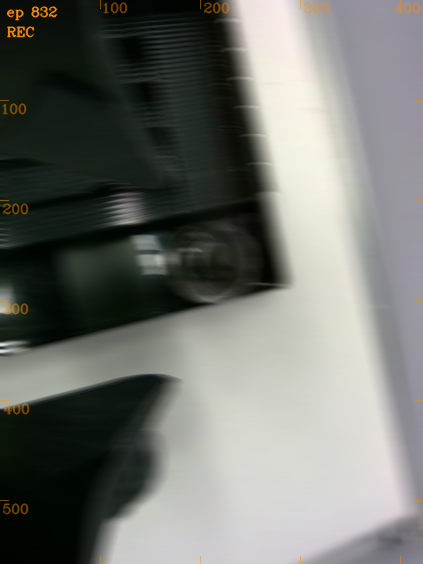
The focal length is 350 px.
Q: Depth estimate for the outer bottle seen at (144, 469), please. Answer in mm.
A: 243
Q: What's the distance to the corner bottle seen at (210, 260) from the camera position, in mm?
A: 231
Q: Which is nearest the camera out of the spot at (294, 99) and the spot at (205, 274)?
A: spot at (205, 274)
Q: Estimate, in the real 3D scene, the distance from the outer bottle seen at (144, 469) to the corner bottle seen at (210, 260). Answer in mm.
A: 154
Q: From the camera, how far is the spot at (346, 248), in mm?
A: 397
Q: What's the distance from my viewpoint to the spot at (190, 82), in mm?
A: 349
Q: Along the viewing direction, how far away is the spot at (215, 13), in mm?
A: 325
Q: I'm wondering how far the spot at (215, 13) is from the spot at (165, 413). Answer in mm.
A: 396
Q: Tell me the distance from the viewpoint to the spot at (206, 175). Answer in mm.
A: 352
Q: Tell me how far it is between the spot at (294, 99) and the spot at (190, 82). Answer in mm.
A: 118
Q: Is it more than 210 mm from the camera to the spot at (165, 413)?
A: Yes.
